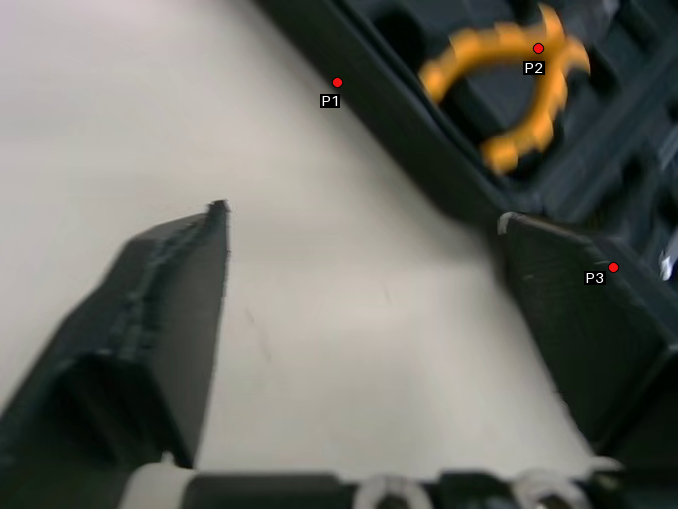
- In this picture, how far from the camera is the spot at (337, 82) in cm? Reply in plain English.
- The distance from the camera to the spot at (337, 82) comes out to 15.8 centimetres.
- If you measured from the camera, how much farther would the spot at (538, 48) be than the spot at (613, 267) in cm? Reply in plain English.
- The depth of the spot at (538, 48) minus the depth of the spot at (613, 267) comes out to 10.1 centimetres.
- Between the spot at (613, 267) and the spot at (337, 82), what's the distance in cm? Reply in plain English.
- The spot at (613, 267) and the spot at (337, 82) are 12.3 centimetres apart.
